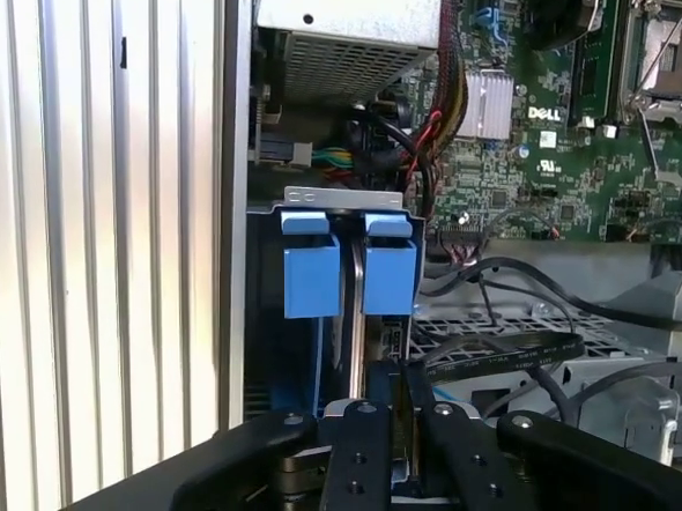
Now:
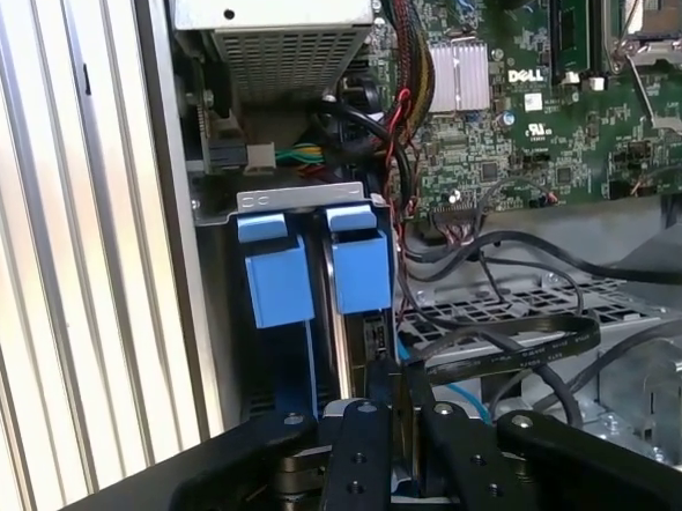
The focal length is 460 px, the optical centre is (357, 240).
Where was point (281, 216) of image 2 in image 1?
[323, 214]
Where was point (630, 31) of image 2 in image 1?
[645, 87]
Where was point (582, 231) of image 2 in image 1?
[575, 268]
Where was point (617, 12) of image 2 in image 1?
[635, 67]
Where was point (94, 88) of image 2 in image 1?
[130, 63]
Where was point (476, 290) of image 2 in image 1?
[469, 311]
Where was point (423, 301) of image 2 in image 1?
[419, 314]
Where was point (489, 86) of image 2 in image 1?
[510, 118]
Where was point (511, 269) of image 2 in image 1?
[506, 295]
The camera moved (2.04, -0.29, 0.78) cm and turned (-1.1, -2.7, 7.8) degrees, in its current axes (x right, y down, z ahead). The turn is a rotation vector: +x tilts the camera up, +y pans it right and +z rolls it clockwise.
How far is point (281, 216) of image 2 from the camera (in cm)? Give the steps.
Same point in image 1: (323, 214)
Lens distortion: small
Without the rotation = (323, 214) rotated by (1.1, 2.7, -7.8) degrees = (341, 209)
Parallax in x = 341 - 281 = 60 px
Pixels from centre = 341 - 357 = -16 px
Depth = (focal length × move right - pixels from centre × move ahead) / parallax = (460 × 2.04 - (-16) × 0.78) / 60 = (938.4 - (-12.48)) / 60 = 950.88 / 60 = 15.8 cm
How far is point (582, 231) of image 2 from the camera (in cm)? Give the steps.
Same point in image 1: (575, 268)
Lens distortion: small
Without the rotation = (575, 268) rotated by (1.1, 2.7, -7.8) degrees = (603, 228)
Parallax in x = 603 - 582 = 21 px
Pixels from centre = 603 - 357 = 246 px
Depth = (focal length × move right - pixels from centre × move ahead) / parallax = (460 × 2.04 - 246 × 0.78) / 21 = (938.4 - 191.88) / 21 = 746.52 / 21 = 35.5 cm
